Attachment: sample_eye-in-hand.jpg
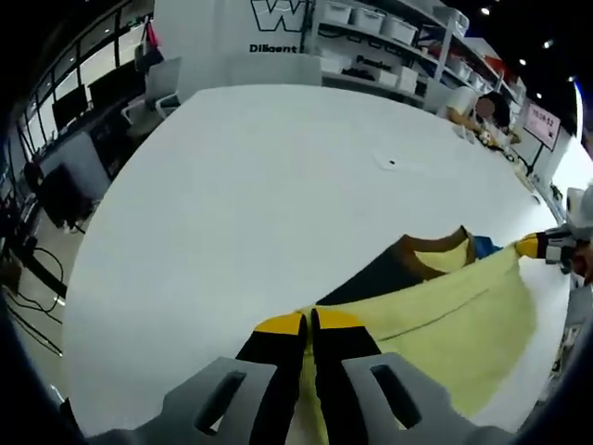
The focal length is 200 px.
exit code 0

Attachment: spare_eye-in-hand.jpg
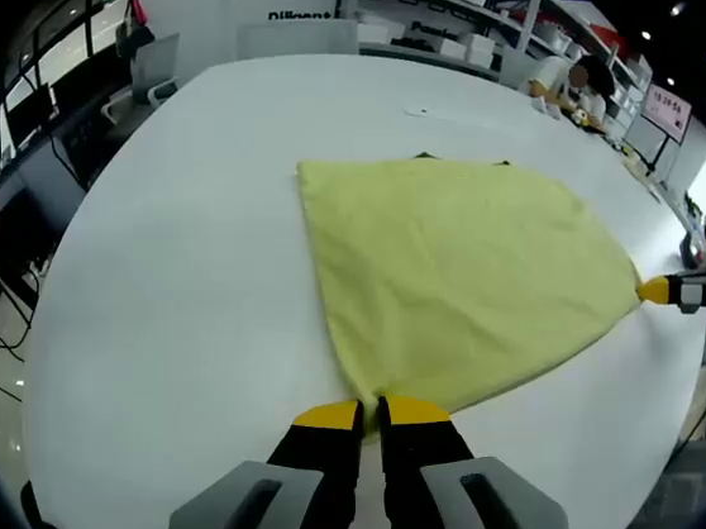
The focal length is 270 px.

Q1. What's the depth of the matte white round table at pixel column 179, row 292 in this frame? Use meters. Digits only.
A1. 0.144

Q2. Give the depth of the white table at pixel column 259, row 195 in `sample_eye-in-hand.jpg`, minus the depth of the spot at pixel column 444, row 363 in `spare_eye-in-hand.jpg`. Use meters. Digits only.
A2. 0.086

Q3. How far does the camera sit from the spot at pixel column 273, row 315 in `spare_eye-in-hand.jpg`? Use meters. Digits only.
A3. 0.143

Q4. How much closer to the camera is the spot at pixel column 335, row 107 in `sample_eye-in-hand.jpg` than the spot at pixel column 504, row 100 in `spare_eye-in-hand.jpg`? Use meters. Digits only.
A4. 0.126

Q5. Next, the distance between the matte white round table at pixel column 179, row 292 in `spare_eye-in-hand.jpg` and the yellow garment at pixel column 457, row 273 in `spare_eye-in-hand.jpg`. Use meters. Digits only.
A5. 0.179

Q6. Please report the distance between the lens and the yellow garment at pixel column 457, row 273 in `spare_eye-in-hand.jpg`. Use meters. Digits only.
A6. 0.164

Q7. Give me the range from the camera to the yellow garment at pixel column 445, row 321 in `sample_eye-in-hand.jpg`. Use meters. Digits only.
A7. 0.127

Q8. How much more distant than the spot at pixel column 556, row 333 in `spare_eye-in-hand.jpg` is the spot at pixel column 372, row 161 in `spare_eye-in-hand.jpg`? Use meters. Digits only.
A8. 0.102

